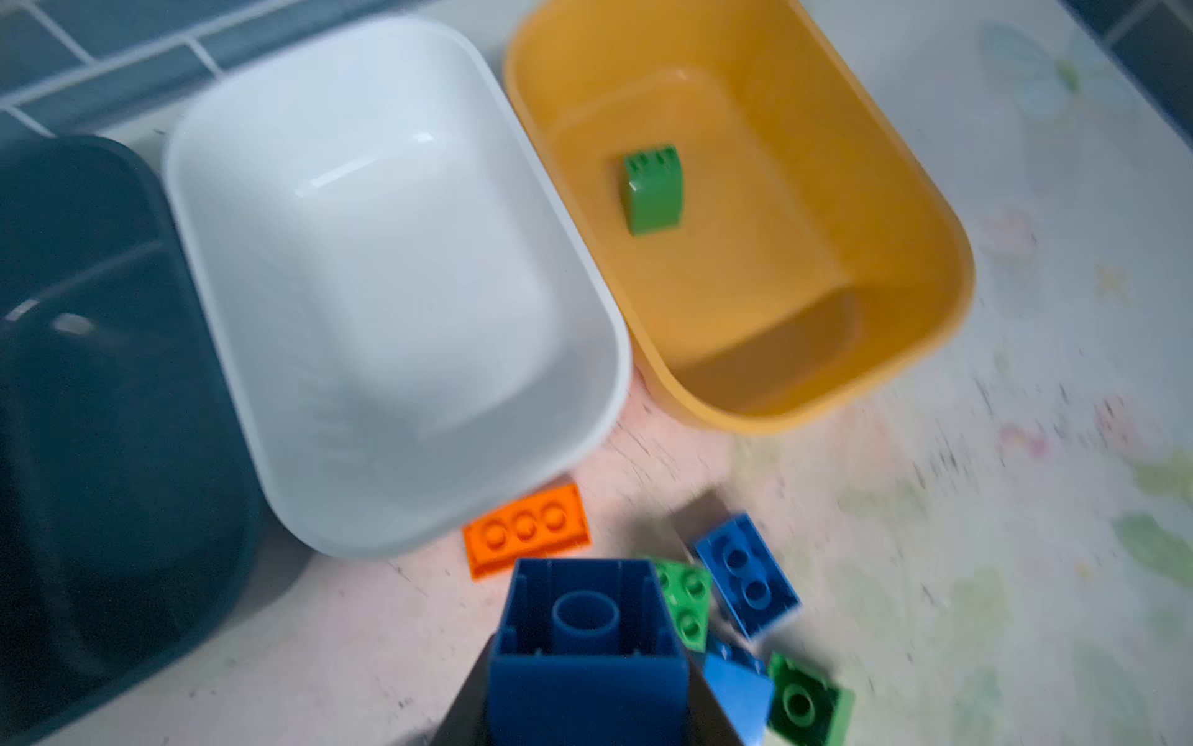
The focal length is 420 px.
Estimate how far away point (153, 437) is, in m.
0.231
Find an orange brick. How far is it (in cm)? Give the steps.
Location: (540, 526)
Opposite edges: (466, 548), (583, 512)
Size in pixels = sqrt((583 - 466)**2 + (548 - 512)**2) = 122 px
Actual size ~ 6.3 cm
Distance = focal length * actual size / size in pixels = 420 * 6.3 / 122 = 21.7 cm
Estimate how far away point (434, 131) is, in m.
0.266
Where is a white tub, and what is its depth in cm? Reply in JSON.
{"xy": [416, 322], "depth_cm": 24.7}
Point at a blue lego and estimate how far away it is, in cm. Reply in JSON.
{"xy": [619, 661], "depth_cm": 6.6}
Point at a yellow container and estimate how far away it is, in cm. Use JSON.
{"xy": [805, 283], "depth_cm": 25.6}
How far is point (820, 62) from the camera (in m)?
0.219
